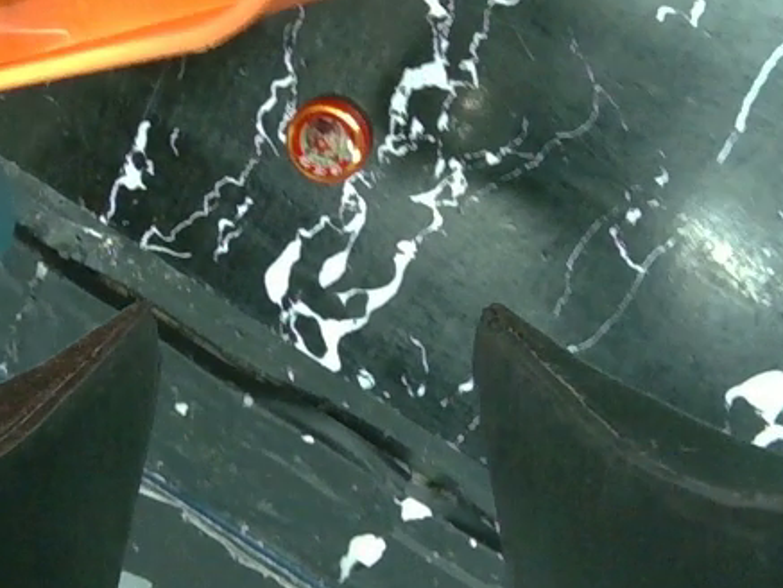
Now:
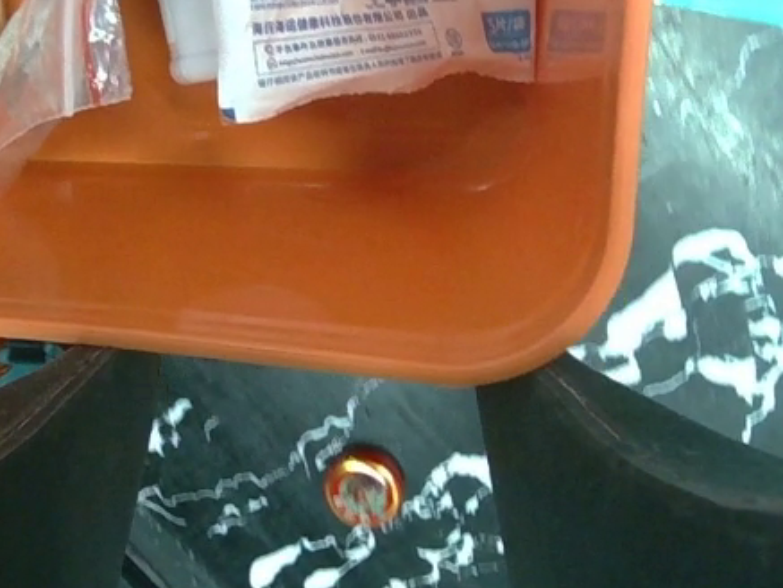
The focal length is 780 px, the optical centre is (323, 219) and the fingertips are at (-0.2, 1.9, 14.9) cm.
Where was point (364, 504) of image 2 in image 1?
[329, 152]
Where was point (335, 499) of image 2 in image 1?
[302, 160]
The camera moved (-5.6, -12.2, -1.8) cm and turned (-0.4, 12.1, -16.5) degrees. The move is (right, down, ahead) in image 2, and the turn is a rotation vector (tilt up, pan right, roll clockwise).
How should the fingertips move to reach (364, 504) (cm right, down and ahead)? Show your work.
In image 1: (329, 152)
Lens distortion: small
With the camera's turn undone = (329, 152) rotated by (0.4, -12.1, 16.5) degrees = (185, 126)
Parallax in y = 126 - 504 = -378 px
Pixels from centre = 126 - 219 = -93 px
Depth = (focal length * move down - pixels from centre * move ahead) / parallax = (780 * (-12.2) - (-93) * (-1.8)) / (-378) = (-9516 - 167.4) / (-378) = -9683.4 / (-378) = 25.6 cm
Right of the camera = (x - centre x) * depth / focal length = (364 - 323) * 25.6 / 780 = 1.3 cm
Down from the camera = (y - centre y) * depth / focal length = (504 - 219) * 25.6 / 780 = 9.4 cm
From the fingertips = (right, down, depth) - fingertips = (1.3, 9.4, 25.6) - (-0.2, 1.9, 14.9) = (1.5, 7.5, 10.7) cm
Would the fingertips close on that exact spot? no
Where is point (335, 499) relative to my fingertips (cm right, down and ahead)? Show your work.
In image 1: (302, 160)
Lens distortion: small
With the camera's turn undone = (302, 160) rotated by (0.4, -12.1, 16.5) degrees = (155, 125)
Parallax in y = 125 - 499 = -374 px
Pixels from centre = 125 - 219 = -94 px
Depth = (focal length * move down - pixels from centre * move ahead) / parallax = (780 * (-12.2) - (-94) * (-1.8)) / (-374) = (-9516 - 169.2) / (-374) = -9685.2 / (-374) = 25.9 cm
Right of the camera = (x - centre x) * depth / focal length = (335 - 323) * 25.9 / 780 = 0.4 cm
Down from the camera = (y - centre y) * depth / focal length = (499 - 219) * 25.9 / 780 = 9.3 cm
From the fingertips = (right, down, depth) - fingertips = (0.4, 9.3, 25.9) - (-0.2, 1.9, 14.9) = (0.6, 7.4, 11.0) cm
Would the fingertips close on that exact spot? no
